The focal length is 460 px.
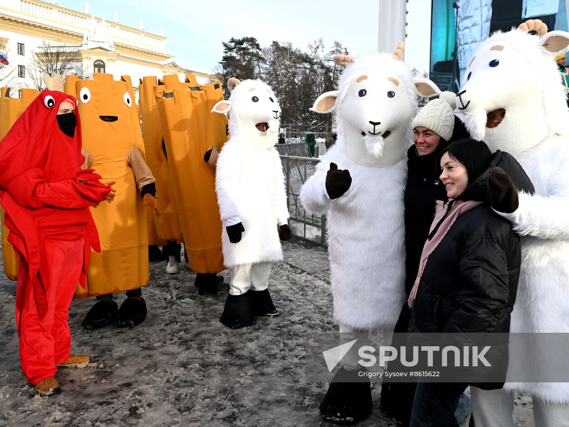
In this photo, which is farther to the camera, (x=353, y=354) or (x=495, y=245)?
(x=353, y=354)

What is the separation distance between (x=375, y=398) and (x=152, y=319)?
89.8 inches

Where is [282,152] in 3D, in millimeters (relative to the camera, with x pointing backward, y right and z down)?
(-12500, -57, -1645)

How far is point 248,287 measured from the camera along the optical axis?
4.14 meters

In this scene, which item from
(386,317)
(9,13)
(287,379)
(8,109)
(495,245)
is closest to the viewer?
(495,245)

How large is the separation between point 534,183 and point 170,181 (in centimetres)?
394

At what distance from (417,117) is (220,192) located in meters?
2.01

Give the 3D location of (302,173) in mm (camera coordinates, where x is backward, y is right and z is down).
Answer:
(-6697, 261, -577)

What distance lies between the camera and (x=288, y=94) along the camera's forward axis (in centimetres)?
3466

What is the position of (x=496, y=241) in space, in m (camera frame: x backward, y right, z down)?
(-1.83, 0.84, 0.11)

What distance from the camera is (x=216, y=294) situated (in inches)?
196

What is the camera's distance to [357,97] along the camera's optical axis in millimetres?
2672

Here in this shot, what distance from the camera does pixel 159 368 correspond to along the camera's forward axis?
11.1 feet

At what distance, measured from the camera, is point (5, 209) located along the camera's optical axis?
9.58 ft

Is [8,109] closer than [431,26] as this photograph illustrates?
Yes

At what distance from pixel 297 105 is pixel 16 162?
3188 cm

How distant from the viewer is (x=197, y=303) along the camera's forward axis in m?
4.75

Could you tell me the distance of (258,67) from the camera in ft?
131

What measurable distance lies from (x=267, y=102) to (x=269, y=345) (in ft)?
6.78

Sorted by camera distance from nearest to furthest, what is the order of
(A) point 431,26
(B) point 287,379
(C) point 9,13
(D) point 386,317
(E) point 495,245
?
(E) point 495,245 < (D) point 386,317 < (B) point 287,379 < (A) point 431,26 < (C) point 9,13

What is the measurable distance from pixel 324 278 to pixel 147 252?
84.0 inches

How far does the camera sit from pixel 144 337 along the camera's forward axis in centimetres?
394

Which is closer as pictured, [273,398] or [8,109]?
[273,398]
